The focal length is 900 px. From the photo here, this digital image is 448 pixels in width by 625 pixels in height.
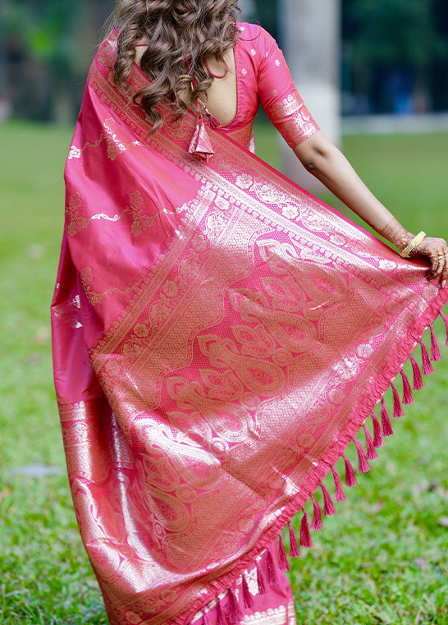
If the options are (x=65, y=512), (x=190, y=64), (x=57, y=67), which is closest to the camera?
(x=190, y=64)

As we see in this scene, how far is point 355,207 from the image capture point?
7.30ft

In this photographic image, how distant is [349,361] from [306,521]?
0.40 meters

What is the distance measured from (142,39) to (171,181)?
34 cm

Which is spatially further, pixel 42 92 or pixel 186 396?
pixel 42 92

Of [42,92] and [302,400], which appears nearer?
[302,400]

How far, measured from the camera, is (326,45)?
9.80 metres

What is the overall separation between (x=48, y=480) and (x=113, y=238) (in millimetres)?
1733

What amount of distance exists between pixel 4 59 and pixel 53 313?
29717 millimetres

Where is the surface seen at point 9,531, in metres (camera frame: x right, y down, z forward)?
(-0.75, 0.77, 3.18)

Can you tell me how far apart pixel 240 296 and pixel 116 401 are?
0.39 metres

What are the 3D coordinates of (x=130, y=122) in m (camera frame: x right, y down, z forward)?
(-0.22, -0.45, 2.12)

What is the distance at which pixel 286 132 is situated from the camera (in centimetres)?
219

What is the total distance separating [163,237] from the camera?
2.10m

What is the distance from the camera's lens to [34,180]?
44.5 ft

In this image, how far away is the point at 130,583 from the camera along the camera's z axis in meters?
2.20

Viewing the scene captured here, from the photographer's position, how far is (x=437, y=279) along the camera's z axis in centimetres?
223

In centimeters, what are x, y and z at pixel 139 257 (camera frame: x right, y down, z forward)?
(-20, -13, 211)

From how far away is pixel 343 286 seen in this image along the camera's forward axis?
217 cm

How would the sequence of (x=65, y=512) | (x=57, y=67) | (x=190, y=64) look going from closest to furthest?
(x=190, y=64)
(x=65, y=512)
(x=57, y=67)

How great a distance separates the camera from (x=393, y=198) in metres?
11.1

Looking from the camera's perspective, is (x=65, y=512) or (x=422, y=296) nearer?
(x=422, y=296)

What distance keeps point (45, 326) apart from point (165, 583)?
3.72 m
